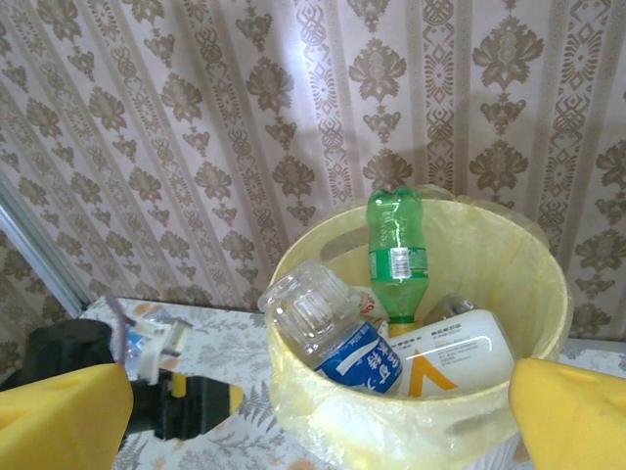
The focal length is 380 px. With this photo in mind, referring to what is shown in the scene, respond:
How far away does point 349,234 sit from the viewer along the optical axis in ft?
1.546

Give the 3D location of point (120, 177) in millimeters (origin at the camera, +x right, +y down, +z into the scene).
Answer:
(-347, -101, 676)

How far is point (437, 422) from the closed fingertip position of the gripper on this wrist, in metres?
0.199

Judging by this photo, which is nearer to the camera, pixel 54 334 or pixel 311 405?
pixel 311 405

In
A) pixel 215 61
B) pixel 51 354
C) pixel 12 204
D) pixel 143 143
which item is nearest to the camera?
pixel 51 354

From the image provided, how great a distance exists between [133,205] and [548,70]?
2.212ft

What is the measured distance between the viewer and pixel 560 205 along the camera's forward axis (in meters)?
0.494

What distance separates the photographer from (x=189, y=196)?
0.660 m

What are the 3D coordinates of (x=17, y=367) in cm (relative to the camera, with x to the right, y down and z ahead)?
(-64.9, 28.8, 82.0)

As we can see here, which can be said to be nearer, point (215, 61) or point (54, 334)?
point (54, 334)

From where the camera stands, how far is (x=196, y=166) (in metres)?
0.617

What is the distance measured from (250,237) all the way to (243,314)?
190mm

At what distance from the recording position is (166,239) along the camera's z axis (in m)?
0.743

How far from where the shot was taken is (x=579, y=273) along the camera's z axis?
54.6 cm

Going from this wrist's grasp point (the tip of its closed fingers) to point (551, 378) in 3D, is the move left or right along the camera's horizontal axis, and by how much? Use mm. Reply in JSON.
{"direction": "right", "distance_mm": 48}

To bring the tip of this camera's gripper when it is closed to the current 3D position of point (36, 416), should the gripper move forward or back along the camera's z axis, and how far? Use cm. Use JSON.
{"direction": "back", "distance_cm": 2.8}

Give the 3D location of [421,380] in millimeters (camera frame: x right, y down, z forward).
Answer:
(90, 124, 324)

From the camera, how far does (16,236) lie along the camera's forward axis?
80.3 cm

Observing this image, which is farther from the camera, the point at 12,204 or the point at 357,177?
the point at 12,204

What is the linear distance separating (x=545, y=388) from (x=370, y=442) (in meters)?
0.214

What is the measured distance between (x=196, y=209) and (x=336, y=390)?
48.8 centimetres

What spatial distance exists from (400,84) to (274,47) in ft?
0.534

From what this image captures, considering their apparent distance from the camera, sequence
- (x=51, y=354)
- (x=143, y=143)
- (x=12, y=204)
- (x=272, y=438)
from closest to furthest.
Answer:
(x=51, y=354) → (x=272, y=438) → (x=143, y=143) → (x=12, y=204)

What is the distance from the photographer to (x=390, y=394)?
0.290 metres

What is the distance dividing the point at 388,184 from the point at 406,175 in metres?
0.029

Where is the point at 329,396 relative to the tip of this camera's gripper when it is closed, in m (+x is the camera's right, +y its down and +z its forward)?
(0.008, 0.079, 0.177)

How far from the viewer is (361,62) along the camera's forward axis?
456 mm
